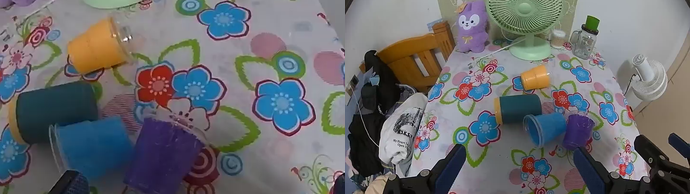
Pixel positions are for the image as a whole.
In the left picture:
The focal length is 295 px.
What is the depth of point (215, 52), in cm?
42.2
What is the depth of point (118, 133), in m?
0.290
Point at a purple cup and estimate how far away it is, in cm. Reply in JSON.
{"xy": [161, 159], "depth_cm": 26.9}
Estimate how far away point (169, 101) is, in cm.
37.3
